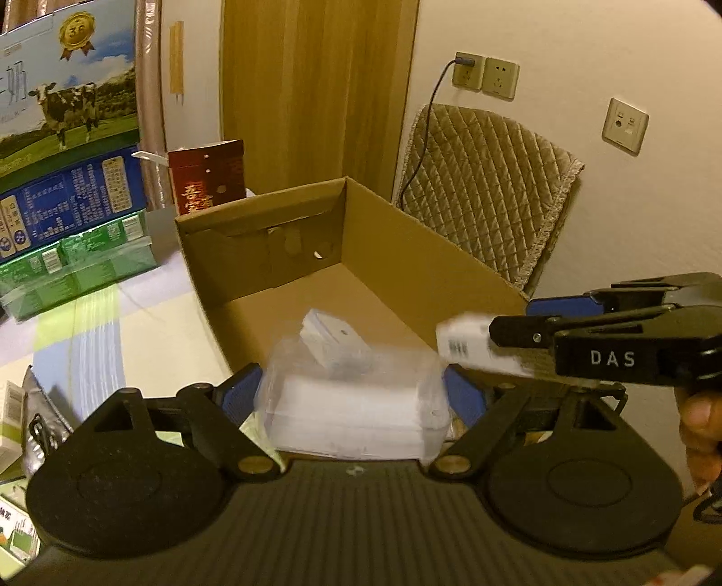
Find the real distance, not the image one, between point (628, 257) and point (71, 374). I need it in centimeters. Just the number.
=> 93.0
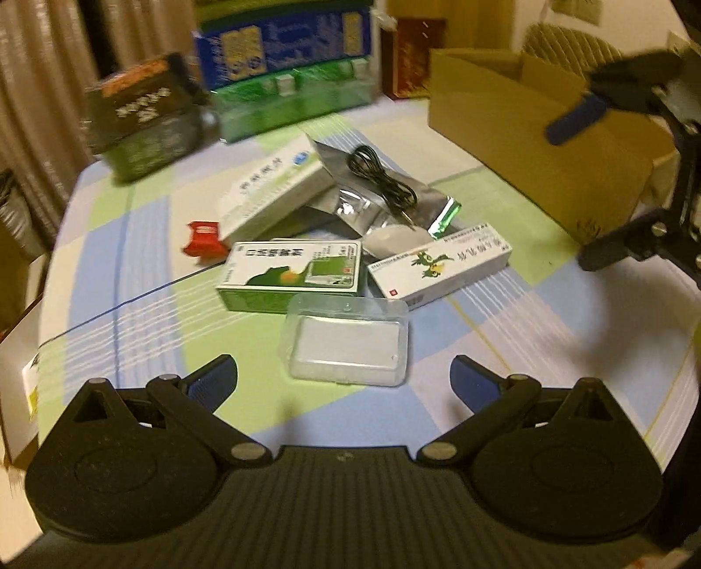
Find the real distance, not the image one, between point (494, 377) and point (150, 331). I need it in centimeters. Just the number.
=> 27.8
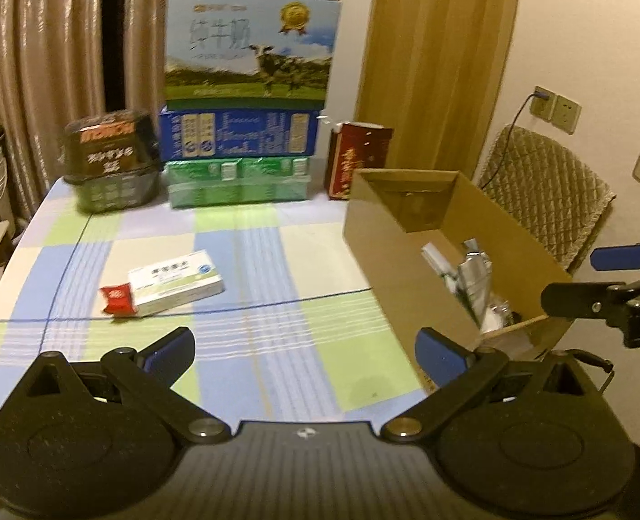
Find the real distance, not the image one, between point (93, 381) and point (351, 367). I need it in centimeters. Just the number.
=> 34.2
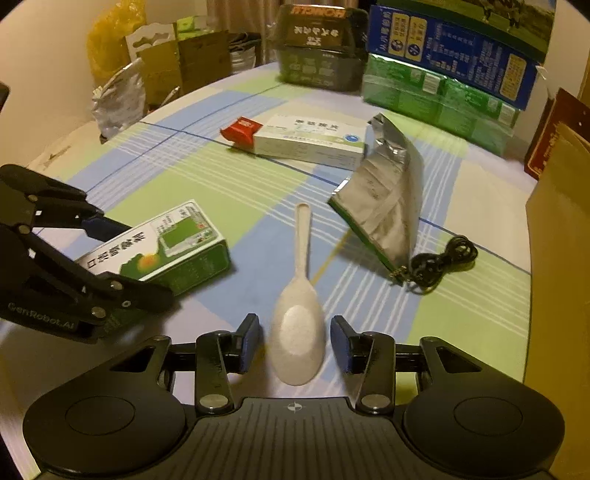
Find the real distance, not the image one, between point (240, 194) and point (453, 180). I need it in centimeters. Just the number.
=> 24.8
